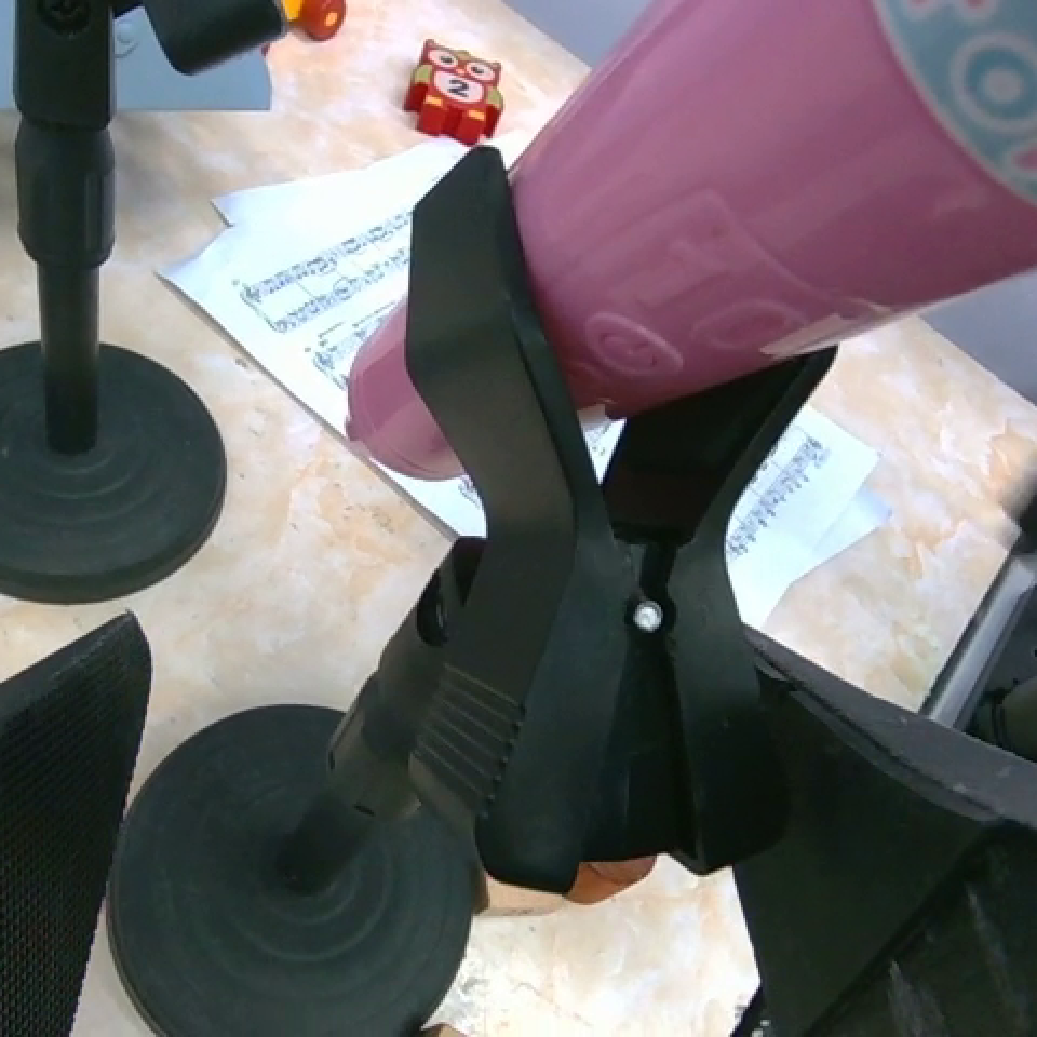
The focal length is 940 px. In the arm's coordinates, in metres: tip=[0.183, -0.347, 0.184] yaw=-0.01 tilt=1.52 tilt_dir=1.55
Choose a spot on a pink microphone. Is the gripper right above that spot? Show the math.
Pink microphone: at (815, 160)
Spot straight below the gripper: (421, 639)
Error right in the picture ≈ 0.001 m
Error up in the picture ≈ -0.015 m (measured in the arm's xy plane; from this camera angle, the point appears above the landing spot)
Picture right, in the arm's axes = (cos(yaw), sin(yaw)) = (cos(-0.01), sin(-0.01)) = (1.000, -0.010)
Picture up, in the arm's axes = (-sin(yaw), cos(yaw)) = (0.010, 1.000)
Move = error right × picture right + error up × picture up = 0.001 × (1.000, -0.010) + (-0.015) × (0.010, 1.000) = (0.001, -0.015) m
Target = tip + move = (0.183, -0.347) + (0.001, -0.015) = (0.184, -0.362) m
Distance to move = √(0.001² + (-0.015)²) = 0.015 m
Lined up (within 0.02 m)? 0.015 < 0.02, so yes
